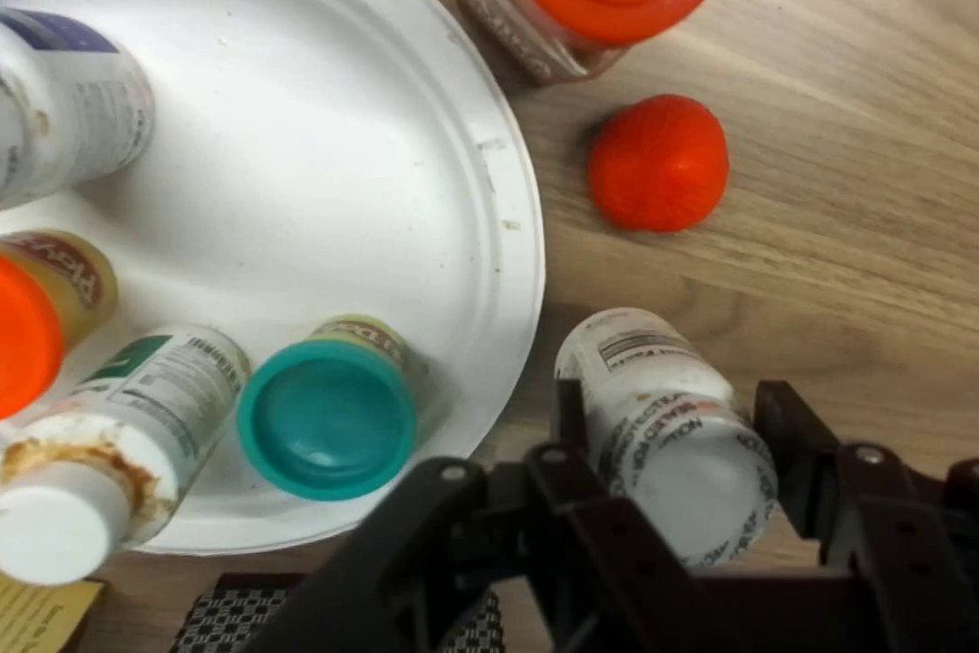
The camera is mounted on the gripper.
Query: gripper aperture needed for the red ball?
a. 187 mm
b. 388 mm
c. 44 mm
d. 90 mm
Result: c.
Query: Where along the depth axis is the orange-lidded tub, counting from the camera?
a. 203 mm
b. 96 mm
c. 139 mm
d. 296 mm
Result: a.
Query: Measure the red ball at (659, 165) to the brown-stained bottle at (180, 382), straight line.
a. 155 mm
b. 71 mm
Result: a.
